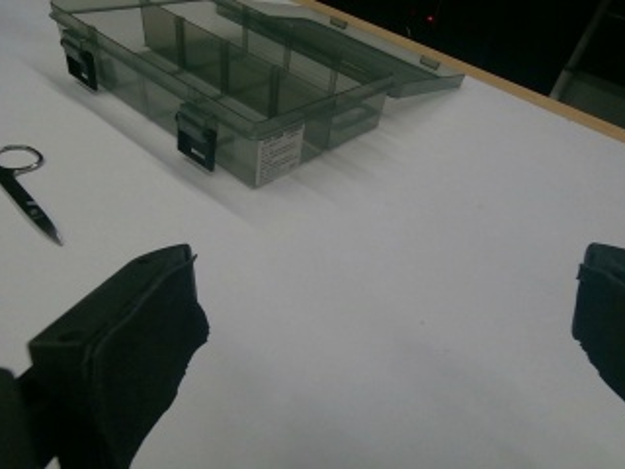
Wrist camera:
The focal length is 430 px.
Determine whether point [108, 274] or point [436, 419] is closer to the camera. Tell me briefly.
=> Point [436, 419], by the look of it.
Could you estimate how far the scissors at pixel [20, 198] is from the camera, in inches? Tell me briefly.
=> Somewhere near 8.2 in.
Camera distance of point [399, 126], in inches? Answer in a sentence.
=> Its depth is about 12.5 in.
